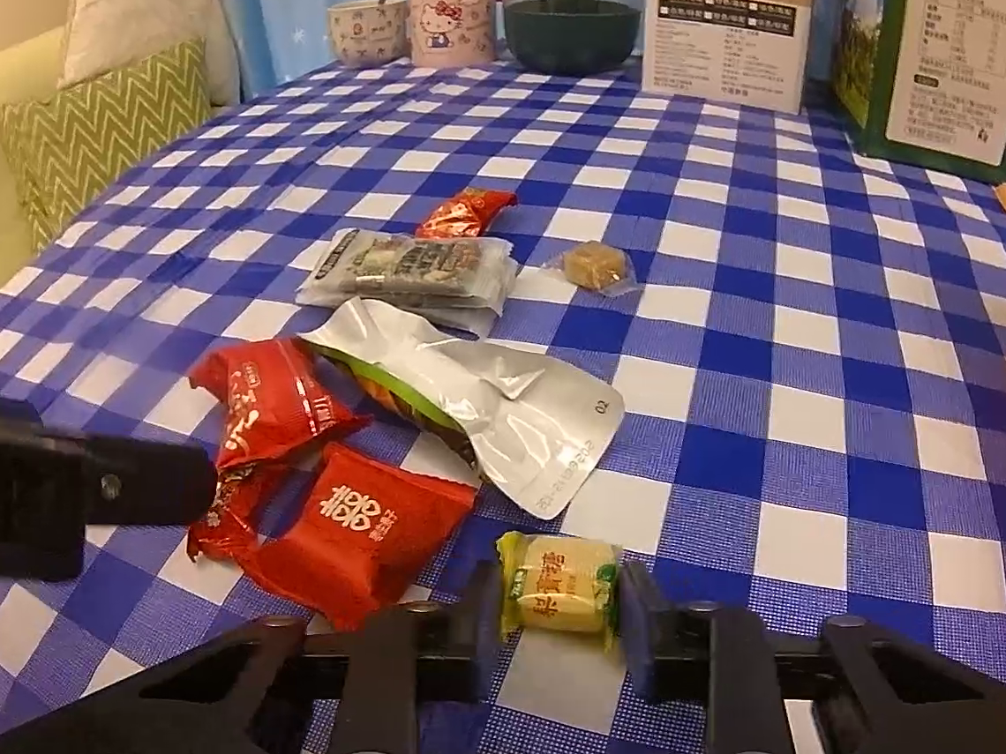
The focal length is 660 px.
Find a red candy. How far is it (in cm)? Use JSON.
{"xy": [372, 520], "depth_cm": 16.2}
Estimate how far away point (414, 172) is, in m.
0.37
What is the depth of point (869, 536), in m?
0.18
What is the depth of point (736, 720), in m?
0.07
